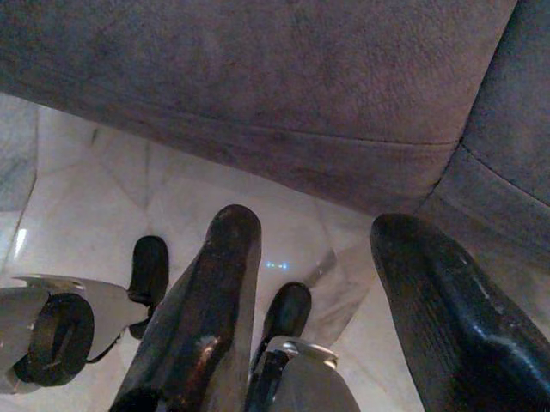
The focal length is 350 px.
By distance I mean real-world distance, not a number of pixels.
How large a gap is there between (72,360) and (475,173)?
16.23 inches

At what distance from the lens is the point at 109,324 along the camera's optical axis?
42.8 cm

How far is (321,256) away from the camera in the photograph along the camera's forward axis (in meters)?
0.653

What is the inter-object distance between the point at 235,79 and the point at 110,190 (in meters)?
0.522

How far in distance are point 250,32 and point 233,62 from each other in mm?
25

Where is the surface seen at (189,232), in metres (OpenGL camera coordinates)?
(-0.162, -0.062, -0.667)

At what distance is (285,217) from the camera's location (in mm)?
660

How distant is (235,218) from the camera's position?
0.089 metres

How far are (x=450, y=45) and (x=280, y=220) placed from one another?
46.7 centimetres

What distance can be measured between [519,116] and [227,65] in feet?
0.683

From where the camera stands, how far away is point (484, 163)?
0.261m

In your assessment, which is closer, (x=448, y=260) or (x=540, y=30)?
(x=448, y=260)

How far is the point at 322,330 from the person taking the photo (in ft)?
2.135

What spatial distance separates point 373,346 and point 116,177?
59.4 cm

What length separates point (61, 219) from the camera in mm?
691

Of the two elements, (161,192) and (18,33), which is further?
(161,192)

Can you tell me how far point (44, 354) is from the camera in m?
0.318

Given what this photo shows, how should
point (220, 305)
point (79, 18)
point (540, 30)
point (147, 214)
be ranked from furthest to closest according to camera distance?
point (147, 214) > point (79, 18) > point (540, 30) > point (220, 305)

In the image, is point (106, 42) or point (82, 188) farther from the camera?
point (82, 188)

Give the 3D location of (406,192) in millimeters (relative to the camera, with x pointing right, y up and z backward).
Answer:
(122, 7, -316)

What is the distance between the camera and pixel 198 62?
257 mm

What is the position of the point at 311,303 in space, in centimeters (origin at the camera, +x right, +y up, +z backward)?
(7.1, -19.6, -65.3)

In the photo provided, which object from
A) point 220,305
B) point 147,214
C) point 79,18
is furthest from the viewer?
point 147,214
